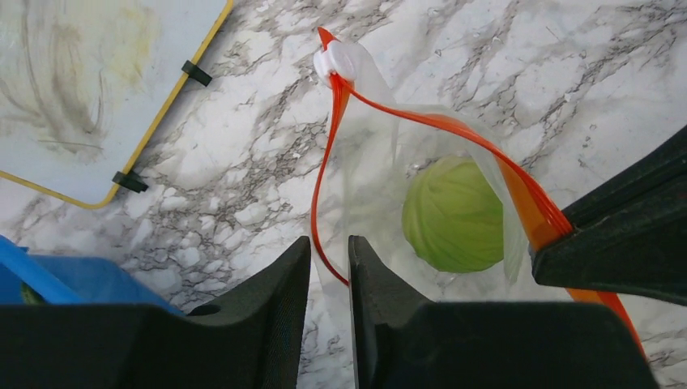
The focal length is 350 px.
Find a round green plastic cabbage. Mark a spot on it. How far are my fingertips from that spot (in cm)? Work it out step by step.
Where the fingertips would meet: pixel (329, 242), depth ~ 14.9 cm
Round green plastic cabbage: pixel (451, 206), depth ~ 26.6 cm
Ahead = object depth - fingertip depth = 26.6 - 14.9 = 11.7 cm
Right of the fingertips ~ 8.7 cm
Down from the fingertips ~ -1.3 cm
Distance = sqrt(ahead**2 + right**2 + down**2) = sqrt(11.7**2 + 8.7**2 + (-1.3)**2) = 14.6 cm
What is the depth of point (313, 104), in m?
0.388
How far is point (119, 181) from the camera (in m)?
0.387
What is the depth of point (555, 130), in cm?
33.8
